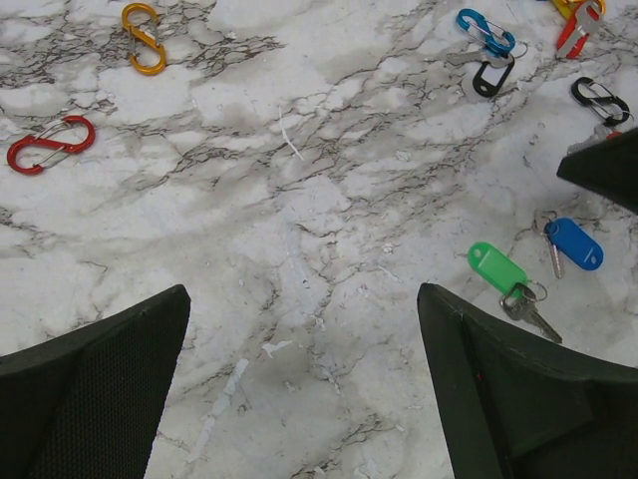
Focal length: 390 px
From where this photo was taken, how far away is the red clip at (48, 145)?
233 mm.
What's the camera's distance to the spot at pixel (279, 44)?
279 mm.
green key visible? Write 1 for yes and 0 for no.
1
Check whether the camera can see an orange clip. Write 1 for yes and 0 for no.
1
